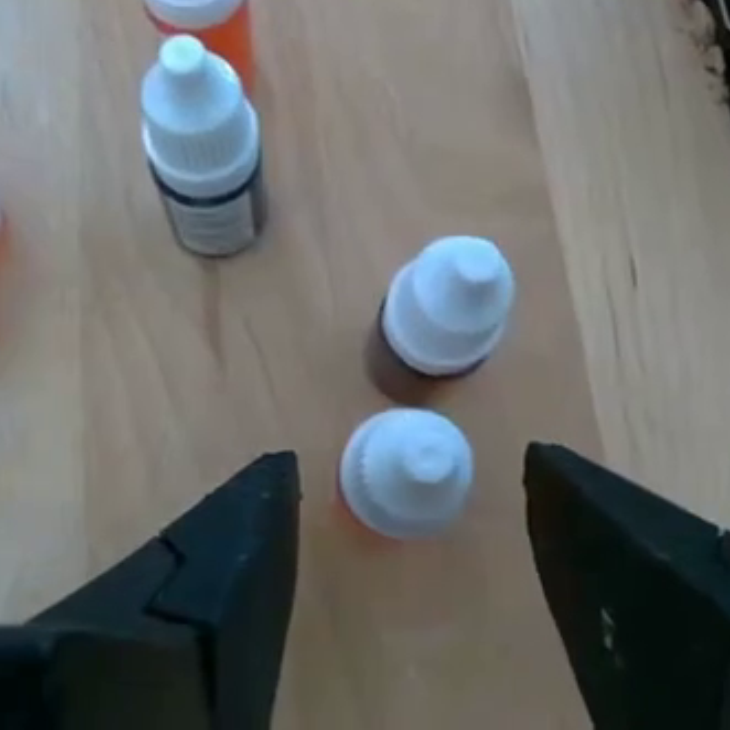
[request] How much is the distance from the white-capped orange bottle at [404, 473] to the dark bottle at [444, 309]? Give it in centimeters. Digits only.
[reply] 2.9
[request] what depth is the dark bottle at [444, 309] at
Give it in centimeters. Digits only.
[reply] 9.5
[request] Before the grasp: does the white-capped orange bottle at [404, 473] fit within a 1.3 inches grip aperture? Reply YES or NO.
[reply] YES
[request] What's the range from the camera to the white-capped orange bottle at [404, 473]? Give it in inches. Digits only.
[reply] 4.4
